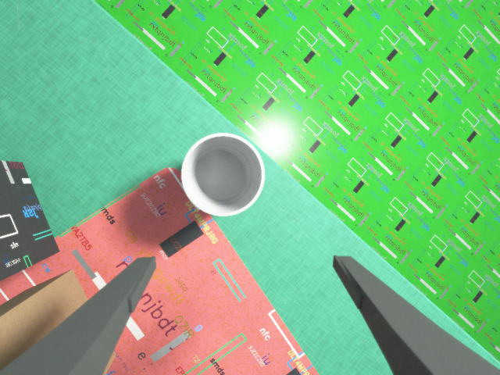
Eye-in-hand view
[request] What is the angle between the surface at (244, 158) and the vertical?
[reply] 9°.
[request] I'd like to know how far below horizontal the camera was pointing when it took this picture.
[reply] 82°.
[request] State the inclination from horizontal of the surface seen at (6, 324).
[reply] 90°.
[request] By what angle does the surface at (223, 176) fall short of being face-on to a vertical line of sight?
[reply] 0°.
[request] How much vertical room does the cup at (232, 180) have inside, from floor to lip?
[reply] 0.048 meters.
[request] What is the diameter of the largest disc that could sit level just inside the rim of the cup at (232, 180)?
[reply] 0.050 meters.
